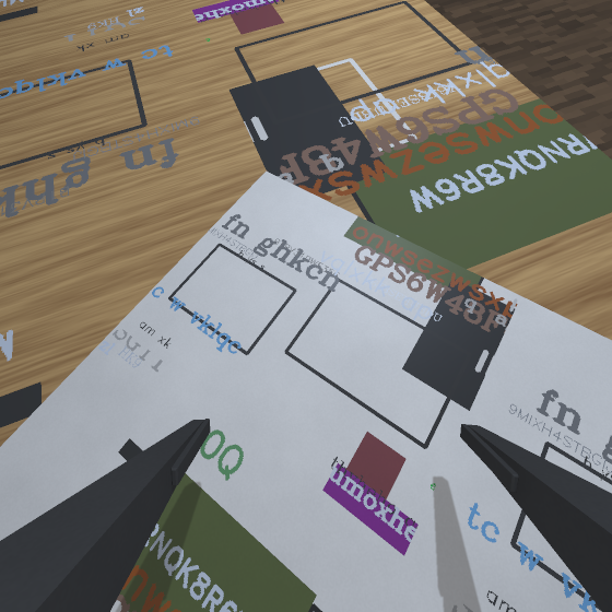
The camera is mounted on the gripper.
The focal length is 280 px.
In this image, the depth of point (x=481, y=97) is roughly 18 cm.
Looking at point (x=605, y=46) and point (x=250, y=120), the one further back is point (x=605, y=46).
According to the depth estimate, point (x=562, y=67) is 146 cm from the camera.
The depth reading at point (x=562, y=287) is 13 cm.
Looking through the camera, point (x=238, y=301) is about 14 cm away.
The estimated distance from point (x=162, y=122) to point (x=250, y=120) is 6 cm.
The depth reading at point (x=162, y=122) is 19 cm.
